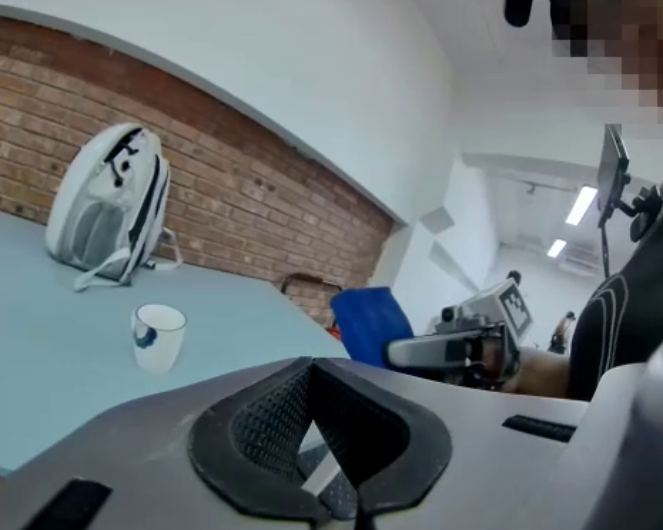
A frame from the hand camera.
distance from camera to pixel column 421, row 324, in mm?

around 3034 mm

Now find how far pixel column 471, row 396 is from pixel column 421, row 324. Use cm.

around 334 cm

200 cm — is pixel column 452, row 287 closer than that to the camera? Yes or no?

no

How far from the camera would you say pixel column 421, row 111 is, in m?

around 1.35 m

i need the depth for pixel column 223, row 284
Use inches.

around 30 in

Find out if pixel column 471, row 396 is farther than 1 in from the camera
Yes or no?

yes

